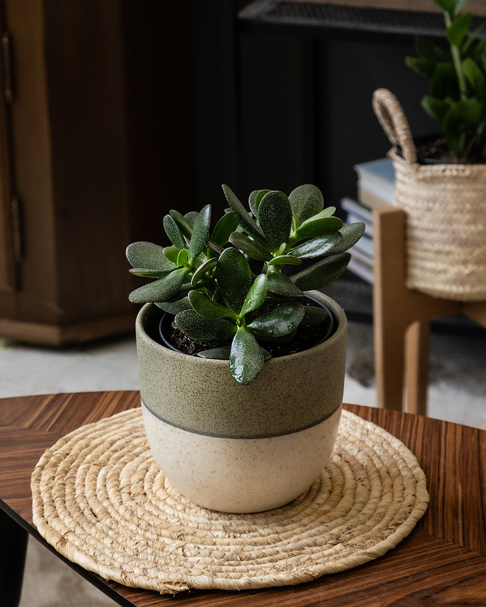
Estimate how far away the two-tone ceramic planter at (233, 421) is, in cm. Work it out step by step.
Opposite edges: (312, 292), (312, 484)
True size ~ 13.6 cm
Size in the image = 484 - 292 = 192 px
Focal length ~ 1530 px
Distance = focal length * true size / size in the image = 1530 * 13.6 / 192 = 108.4 cm
